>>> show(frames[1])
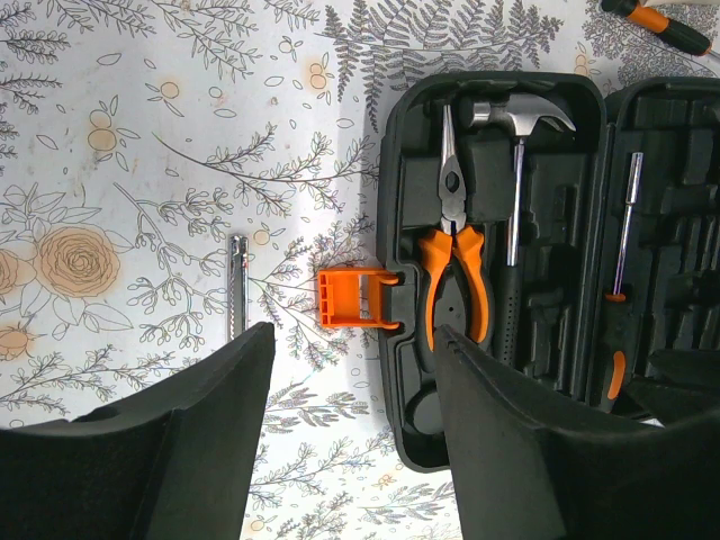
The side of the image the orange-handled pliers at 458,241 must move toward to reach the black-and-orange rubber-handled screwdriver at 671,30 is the right.
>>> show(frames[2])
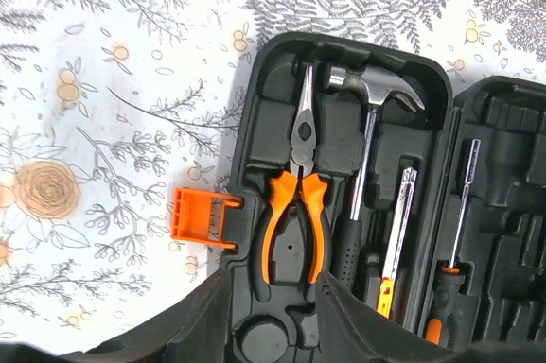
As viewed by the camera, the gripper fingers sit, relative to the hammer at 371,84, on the left.
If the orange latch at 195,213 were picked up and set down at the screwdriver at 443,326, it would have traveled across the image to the right.
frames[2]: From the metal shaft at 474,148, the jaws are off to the left as seen in the photo.
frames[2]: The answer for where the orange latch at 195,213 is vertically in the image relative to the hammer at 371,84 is down.
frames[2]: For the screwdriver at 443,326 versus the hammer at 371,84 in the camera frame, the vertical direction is down.
